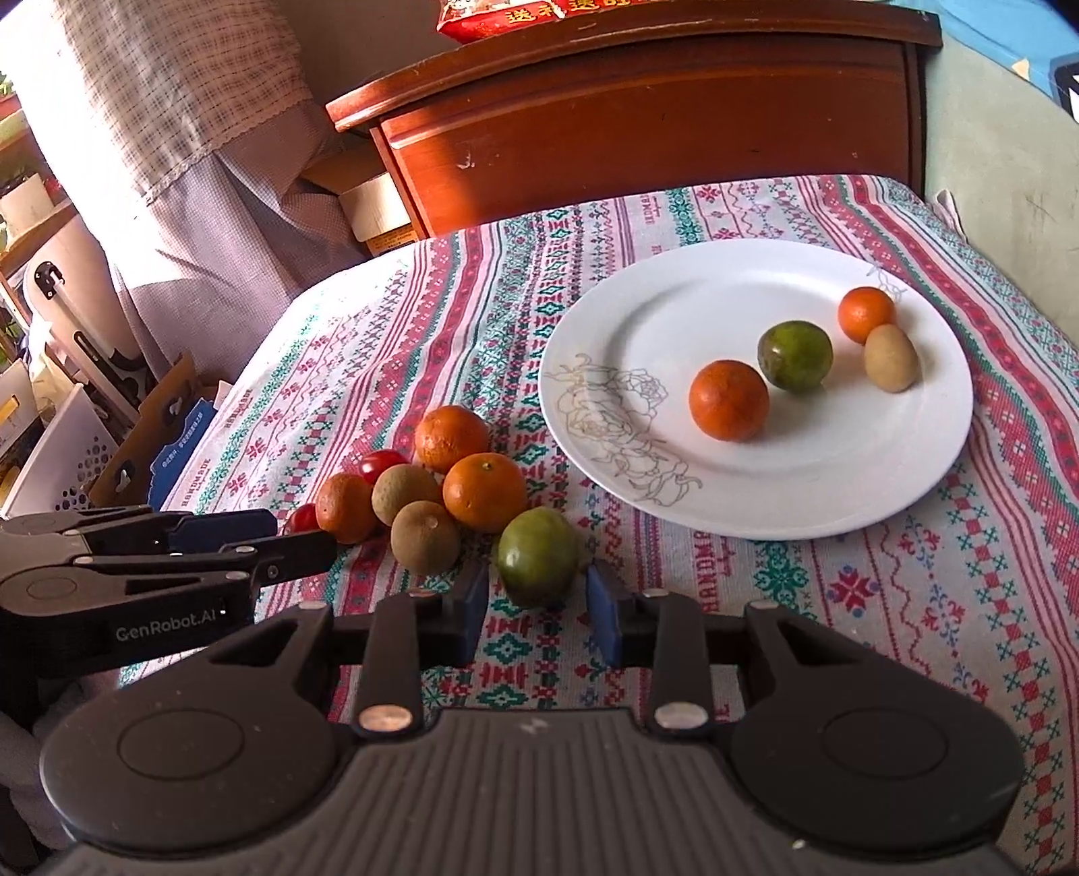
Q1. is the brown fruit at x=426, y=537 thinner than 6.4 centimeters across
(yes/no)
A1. yes

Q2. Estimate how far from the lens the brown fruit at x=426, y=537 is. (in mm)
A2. About 175 millimeters from the camera.

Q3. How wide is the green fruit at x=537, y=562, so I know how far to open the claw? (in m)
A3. The green fruit at x=537, y=562: about 0.028 meters.

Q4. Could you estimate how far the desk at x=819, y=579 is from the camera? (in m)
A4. Close to 0.140 meters.

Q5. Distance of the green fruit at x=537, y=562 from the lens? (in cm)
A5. 15.3 centimeters from the camera.

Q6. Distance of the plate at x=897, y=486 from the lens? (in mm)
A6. Roughly 137 millimeters.

